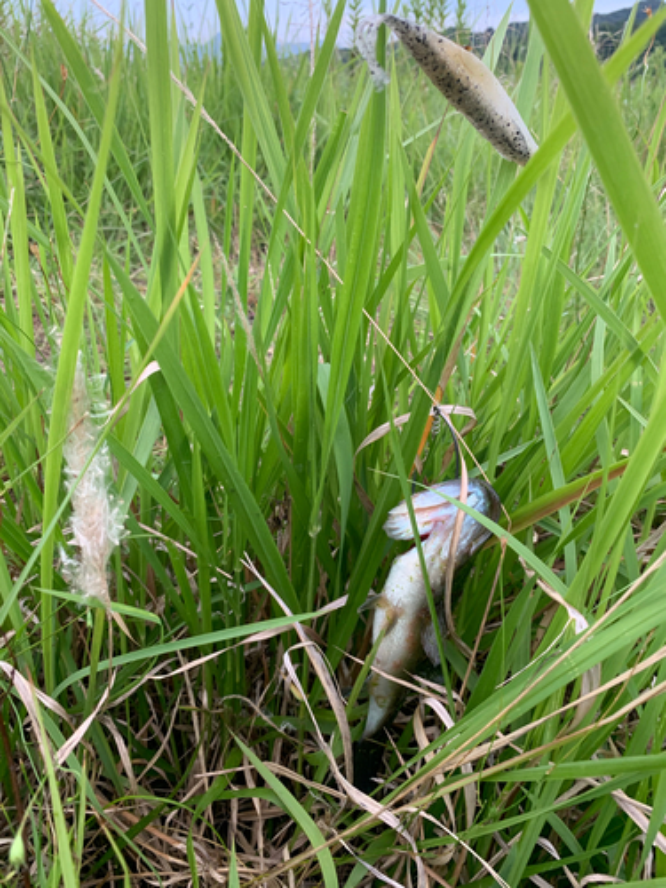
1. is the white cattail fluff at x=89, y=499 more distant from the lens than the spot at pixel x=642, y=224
yes
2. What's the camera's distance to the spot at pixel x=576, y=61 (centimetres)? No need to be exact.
26
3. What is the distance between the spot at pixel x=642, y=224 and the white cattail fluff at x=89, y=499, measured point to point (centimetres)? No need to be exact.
26
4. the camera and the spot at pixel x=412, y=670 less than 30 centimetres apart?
no
